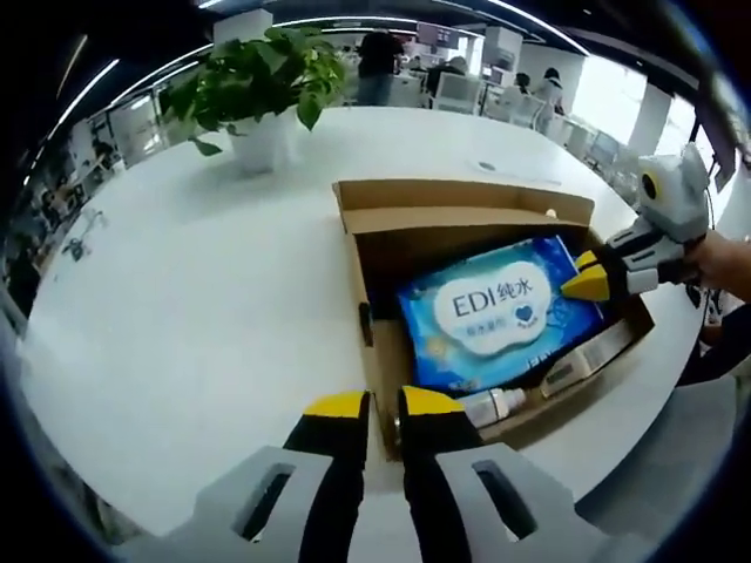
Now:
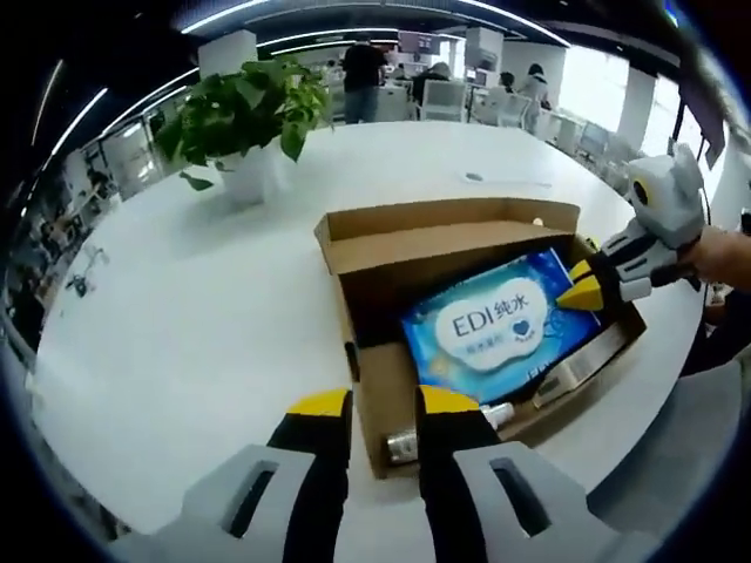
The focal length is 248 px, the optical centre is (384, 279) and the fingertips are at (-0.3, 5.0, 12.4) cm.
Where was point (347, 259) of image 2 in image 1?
[362, 222]
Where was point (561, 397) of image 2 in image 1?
[573, 385]
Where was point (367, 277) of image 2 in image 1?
[381, 242]
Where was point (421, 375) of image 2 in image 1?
[418, 354]
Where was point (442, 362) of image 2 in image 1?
[439, 343]
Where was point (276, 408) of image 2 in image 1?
[281, 383]
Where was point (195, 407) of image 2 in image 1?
[191, 379]
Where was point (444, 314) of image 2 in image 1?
[443, 292]
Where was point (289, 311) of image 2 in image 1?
[294, 277]
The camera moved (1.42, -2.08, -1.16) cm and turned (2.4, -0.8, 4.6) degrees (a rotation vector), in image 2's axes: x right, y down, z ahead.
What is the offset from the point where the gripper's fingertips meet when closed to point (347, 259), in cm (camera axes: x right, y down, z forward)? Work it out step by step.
Match in image 1: (362, 222)
Lens distortion: small
With the camera's turn undone = (362, 222) rotated by (-2.4, 0.8, -4.6) degrees = (362, 235)
Disparity in y = 235 - 259 = -24 px
Pixels from centre = 235 - 279 = -44 px
Depth = (focal length × move down - pixels from centre × move ahead) / disparity = (248 × (-2.08) - (-44) × (-1.16)) / (-24) = (-515.84 - 51.04) / (-24) = -566.88 / (-24) = 23.6 cm
Right of the camera = (x - centre x) × depth / focal length = (347 - 384) × 23.6 / 248 = -3.5 cm
Down from the camera = (y - centre y) × depth / focal length = (259 - 279) × 23.6 / 248 = -1.9 cm
From the fingertips = (right, down, depth) - fingertips = (-3.5, -1.9, 23.6) - (-0.3, 5.0, 12.4) = (-3.2, -6.9, 11.2) cm
Between the fingers? no
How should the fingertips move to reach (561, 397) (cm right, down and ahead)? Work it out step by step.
Match in image 1: (573, 385)
Lens distortion: too large to triangulate
Estimated depth ≈ 15.6 cm
Right of the camera ≈ 15.3 cm
Down from the camera ≈ 10.2 cm
From the fingertips = (right, down, depth) - fingertips = (15.3, 10.2, 15.6) - (-0.3, 5.0, 12.4) = (15.6, 5.2, 3.2) cm
Between the fingers? no
